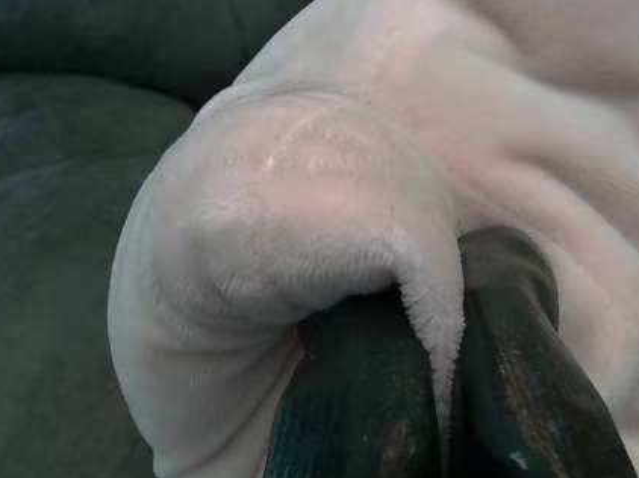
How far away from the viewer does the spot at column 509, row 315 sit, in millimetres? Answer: 63
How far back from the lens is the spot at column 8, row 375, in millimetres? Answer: 345
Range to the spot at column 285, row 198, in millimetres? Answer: 66
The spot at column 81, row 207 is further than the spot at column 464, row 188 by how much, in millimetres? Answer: 331
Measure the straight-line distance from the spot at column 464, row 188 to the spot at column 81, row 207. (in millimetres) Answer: 381
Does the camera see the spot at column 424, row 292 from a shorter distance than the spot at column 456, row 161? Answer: yes
